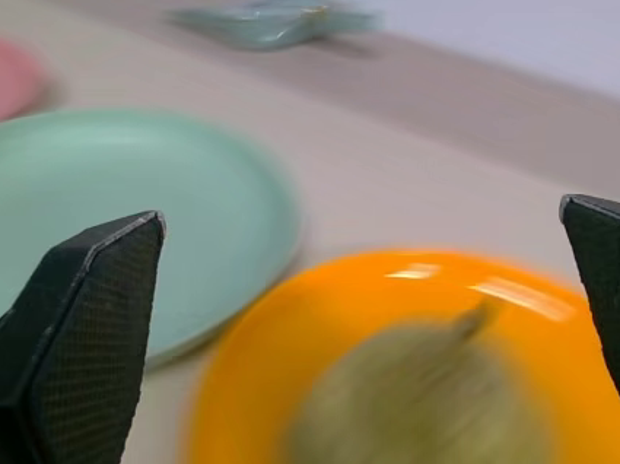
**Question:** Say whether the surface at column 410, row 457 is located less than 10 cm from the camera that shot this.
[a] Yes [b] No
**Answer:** b

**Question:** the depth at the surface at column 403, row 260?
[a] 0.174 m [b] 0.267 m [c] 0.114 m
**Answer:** b

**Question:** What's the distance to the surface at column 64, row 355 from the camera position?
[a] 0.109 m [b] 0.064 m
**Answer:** b

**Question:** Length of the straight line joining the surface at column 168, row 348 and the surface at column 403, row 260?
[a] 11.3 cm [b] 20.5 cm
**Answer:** a

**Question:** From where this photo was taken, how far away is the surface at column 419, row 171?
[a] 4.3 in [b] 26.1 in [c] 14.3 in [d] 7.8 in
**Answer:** c

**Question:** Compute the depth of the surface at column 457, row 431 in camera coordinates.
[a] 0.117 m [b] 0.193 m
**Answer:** b

